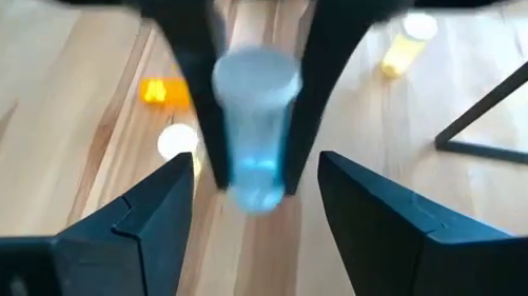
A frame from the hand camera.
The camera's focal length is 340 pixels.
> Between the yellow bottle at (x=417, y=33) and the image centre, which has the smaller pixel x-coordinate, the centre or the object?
the centre
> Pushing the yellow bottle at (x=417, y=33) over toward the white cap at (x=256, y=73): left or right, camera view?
left
